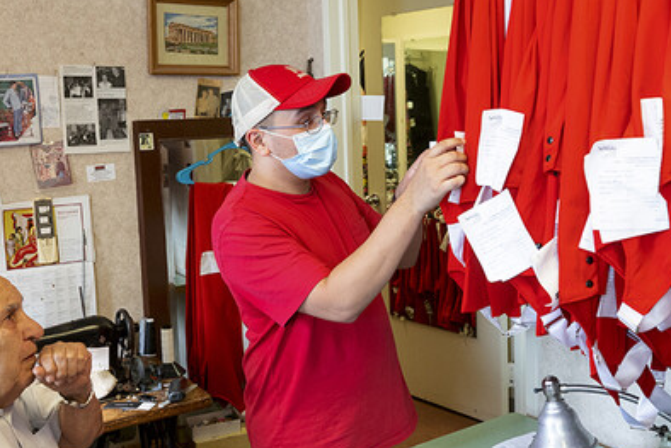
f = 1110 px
In camera coordinates, the red baseball cap has a depth of 197 centimetres.
